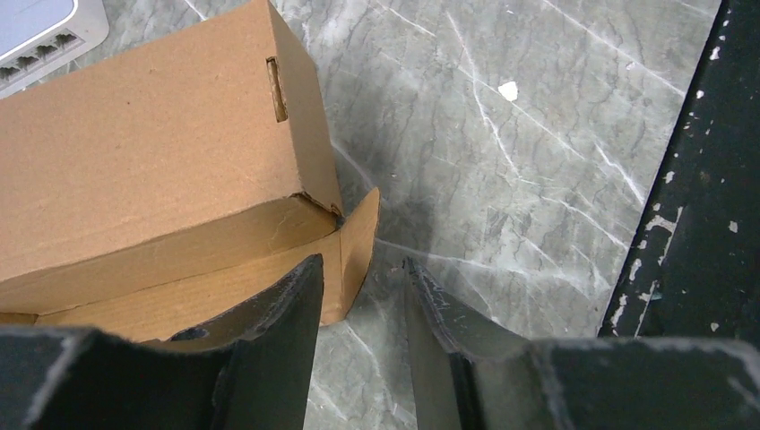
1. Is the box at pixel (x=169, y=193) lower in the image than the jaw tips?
no
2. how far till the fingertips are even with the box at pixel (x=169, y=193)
about 21 mm
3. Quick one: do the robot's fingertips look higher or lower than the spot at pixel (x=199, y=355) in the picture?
higher
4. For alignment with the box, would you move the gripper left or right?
left
